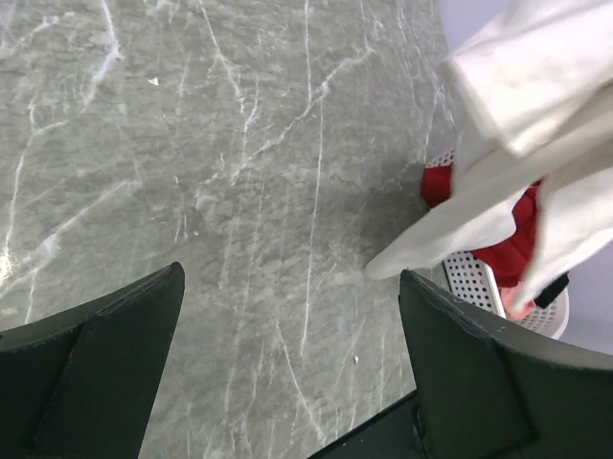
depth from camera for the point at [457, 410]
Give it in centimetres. 9.2cm
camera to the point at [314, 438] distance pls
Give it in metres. 0.403m
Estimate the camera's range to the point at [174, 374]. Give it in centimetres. 33.3cm
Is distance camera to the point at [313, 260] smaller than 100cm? yep
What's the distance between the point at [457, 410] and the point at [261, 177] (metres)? 0.361m
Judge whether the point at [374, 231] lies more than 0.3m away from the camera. yep
